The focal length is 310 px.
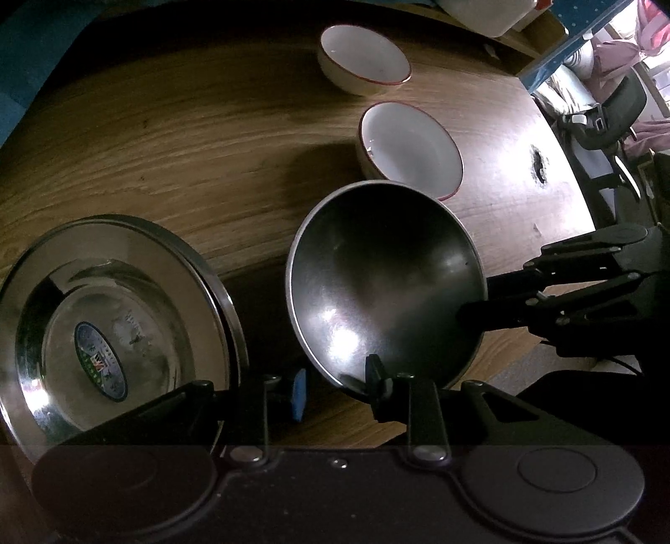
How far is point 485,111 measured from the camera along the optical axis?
0.30 meters

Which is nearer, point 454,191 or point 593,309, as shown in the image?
point 593,309

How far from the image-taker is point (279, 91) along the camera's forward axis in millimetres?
215

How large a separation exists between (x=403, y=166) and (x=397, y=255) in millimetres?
92

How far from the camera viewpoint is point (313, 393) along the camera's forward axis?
18.4 centimetres

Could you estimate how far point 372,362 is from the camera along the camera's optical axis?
135 mm

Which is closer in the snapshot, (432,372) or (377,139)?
(432,372)

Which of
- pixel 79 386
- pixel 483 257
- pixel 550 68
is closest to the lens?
pixel 79 386

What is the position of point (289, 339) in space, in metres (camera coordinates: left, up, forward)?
(0.028, -0.033, 0.186)

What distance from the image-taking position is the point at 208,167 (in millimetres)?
188

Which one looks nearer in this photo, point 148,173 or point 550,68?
point 148,173

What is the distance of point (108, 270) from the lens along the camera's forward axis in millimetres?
141

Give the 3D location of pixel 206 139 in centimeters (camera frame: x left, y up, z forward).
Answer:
(9.1, 10.4, 19.0)

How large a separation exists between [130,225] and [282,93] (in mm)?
160

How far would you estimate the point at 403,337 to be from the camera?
0.18 m

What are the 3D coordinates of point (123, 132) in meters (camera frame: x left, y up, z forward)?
(0.156, 0.113, 0.170)

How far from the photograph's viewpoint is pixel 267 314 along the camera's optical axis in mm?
185

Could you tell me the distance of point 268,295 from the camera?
7.37 inches

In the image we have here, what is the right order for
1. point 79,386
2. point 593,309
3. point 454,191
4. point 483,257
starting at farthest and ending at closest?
point 483,257 → point 454,191 → point 79,386 → point 593,309

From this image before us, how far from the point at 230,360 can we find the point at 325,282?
65 millimetres

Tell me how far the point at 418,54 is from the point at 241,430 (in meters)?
0.40

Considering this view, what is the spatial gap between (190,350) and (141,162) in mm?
134

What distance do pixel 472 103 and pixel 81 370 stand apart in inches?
17.14
